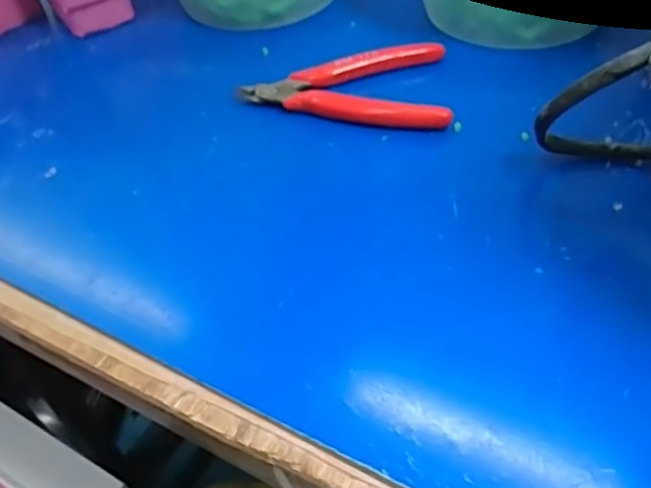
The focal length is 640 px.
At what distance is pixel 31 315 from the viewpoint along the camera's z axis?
28.3 centimetres

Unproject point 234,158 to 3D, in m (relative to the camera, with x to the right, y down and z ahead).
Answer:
(-0.049, -0.046, 0.346)

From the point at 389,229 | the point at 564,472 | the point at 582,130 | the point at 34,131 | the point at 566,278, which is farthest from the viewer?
the point at 34,131

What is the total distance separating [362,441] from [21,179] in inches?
9.38

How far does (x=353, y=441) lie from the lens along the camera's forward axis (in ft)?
0.747

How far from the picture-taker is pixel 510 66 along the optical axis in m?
0.376

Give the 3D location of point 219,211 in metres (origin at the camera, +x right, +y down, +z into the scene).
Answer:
(-0.052, -0.016, 0.317)

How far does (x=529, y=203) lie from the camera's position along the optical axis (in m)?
0.301

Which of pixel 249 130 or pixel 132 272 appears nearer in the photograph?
pixel 132 272

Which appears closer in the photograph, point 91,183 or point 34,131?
point 91,183

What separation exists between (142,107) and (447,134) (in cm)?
18.2

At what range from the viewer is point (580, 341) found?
249 millimetres

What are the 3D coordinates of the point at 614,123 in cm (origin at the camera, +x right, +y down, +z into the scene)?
(15.0, -6.3, 33.5)

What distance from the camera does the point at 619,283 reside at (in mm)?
267

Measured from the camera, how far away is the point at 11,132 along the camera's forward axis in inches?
15.01

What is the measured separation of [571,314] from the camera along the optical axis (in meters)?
0.258

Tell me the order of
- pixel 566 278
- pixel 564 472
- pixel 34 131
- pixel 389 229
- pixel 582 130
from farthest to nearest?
pixel 34 131
pixel 582 130
pixel 389 229
pixel 566 278
pixel 564 472

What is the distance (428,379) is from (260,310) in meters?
0.076

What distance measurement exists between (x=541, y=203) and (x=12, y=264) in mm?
250

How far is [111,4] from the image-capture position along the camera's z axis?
0.448 meters

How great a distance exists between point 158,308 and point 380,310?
9.5cm

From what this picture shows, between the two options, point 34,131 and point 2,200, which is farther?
point 34,131

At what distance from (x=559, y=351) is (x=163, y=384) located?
155 mm
